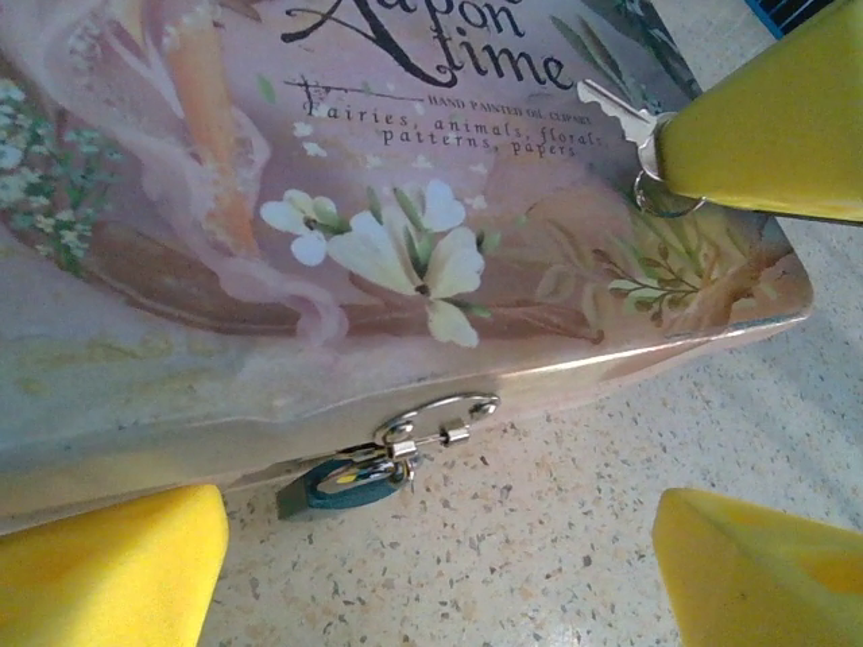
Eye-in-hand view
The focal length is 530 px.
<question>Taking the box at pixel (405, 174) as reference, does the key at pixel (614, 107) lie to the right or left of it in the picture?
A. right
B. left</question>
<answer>A.</answer>
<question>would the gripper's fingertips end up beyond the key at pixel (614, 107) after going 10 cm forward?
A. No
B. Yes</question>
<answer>B.</answer>
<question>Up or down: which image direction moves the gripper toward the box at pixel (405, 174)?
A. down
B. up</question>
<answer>B.</answer>
